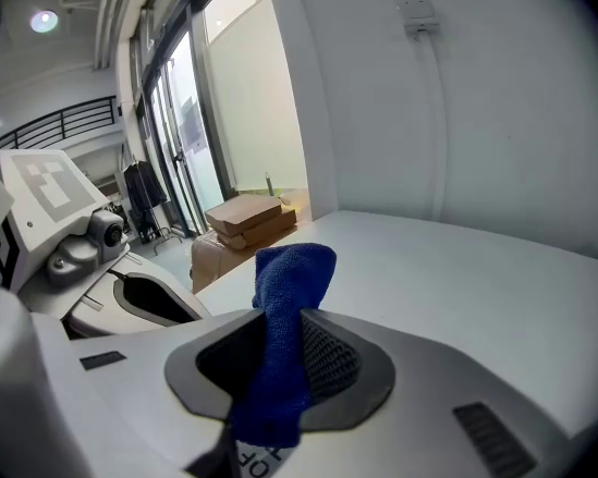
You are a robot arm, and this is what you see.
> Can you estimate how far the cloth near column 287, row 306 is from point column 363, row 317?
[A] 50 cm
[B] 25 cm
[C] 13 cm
C
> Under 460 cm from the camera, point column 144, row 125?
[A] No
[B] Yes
B
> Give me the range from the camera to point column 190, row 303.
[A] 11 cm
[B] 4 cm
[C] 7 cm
A
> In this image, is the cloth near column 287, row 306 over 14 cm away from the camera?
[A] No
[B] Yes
A
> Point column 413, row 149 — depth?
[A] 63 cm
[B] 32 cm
B
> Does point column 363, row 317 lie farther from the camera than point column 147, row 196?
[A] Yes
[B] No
B
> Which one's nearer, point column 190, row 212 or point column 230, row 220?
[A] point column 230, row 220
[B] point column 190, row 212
A
